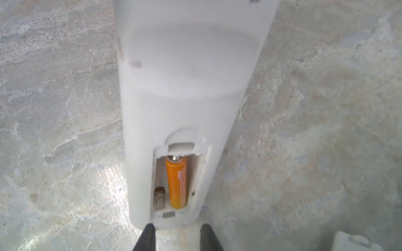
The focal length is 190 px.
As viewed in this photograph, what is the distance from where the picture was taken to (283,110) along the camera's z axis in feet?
0.513

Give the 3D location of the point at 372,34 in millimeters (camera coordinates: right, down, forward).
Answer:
(132, -66, 167)

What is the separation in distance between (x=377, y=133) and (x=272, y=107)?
0.070 meters

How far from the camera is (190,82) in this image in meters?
0.063

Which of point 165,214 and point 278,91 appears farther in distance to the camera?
point 278,91

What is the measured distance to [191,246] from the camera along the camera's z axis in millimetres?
136

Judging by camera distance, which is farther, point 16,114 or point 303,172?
point 16,114

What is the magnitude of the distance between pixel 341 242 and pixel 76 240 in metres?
0.186

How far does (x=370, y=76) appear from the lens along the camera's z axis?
159mm

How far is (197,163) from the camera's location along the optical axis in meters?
0.094

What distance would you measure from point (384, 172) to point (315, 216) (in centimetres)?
5.3

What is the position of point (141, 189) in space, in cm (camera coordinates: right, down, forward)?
(-3.0, 3.0, 9.0)

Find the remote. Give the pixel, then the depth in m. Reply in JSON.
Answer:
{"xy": [185, 75], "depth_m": 0.061}

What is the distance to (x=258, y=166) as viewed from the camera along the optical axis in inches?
5.79

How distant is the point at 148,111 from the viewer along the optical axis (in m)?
0.064

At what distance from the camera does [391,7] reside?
0.563 feet

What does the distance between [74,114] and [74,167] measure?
47mm

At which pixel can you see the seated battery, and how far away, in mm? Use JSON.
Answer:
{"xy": [177, 183], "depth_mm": 97}

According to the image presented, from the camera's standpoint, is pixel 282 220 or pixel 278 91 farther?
pixel 278 91
